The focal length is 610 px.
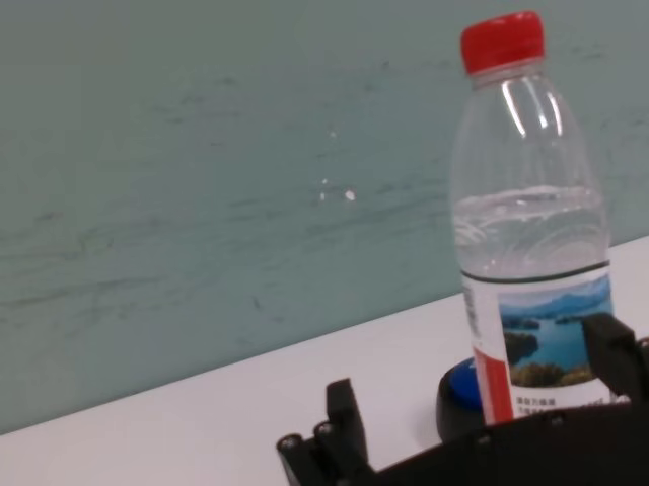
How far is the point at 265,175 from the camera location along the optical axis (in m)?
0.532

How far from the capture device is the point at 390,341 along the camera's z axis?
20.94 inches

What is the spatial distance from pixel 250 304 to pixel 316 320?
6.6 cm

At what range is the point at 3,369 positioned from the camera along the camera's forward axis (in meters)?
0.487

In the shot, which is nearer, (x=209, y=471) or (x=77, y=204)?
(x=209, y=471)

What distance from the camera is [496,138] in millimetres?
246

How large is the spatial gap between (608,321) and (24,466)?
0.409 m

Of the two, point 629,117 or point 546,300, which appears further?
point 629,117

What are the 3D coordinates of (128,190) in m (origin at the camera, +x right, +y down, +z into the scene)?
(-0.165, -0.051, 0.496)

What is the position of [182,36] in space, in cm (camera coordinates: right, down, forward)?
(-11.9, -17.3, 48.9)

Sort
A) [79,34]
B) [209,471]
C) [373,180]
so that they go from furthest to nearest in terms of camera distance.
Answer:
1. [373,180]
2. [79,34]
3. [209,471]

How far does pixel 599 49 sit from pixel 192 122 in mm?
419

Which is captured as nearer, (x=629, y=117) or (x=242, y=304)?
(x=242, y=304)

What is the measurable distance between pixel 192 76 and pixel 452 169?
304mm

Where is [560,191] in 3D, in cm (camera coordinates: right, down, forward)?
(8.9, -2.4, 23.9)

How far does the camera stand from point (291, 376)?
0.499 m

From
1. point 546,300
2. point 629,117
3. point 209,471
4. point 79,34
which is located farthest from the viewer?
point 629,117

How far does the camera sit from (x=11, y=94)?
17.95 inches

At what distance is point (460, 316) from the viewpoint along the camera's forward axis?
0.558m

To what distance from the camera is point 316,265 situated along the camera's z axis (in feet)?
1.846

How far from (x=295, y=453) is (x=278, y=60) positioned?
1.386 ft

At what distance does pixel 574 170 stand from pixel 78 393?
433 millimetres

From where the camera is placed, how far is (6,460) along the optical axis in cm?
44.8
